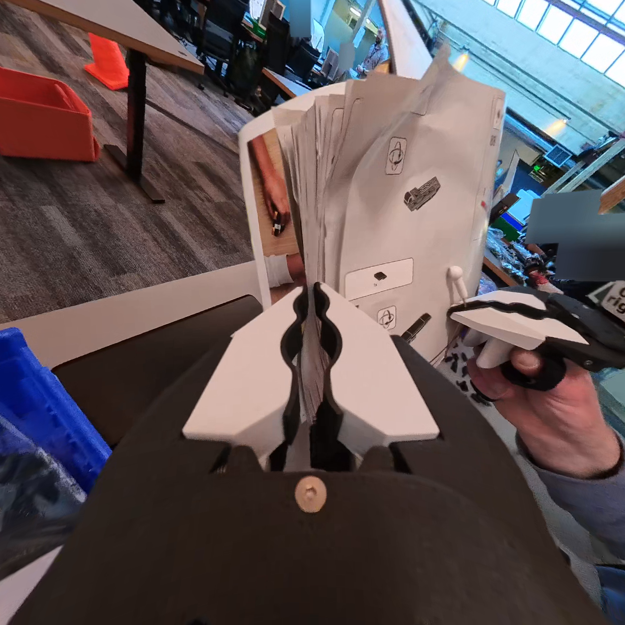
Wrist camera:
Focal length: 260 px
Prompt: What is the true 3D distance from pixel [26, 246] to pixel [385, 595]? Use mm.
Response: ~1587mm

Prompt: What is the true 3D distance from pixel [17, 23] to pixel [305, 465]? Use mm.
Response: ~3924mm

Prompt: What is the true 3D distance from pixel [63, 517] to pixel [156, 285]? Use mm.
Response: ~293mm

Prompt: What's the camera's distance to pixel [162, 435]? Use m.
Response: I'd estimate 0.063m.

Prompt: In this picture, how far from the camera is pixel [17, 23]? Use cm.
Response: Depth: 212.8cm.

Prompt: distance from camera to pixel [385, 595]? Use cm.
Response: Roughly 3.8cm from the viewpoint.

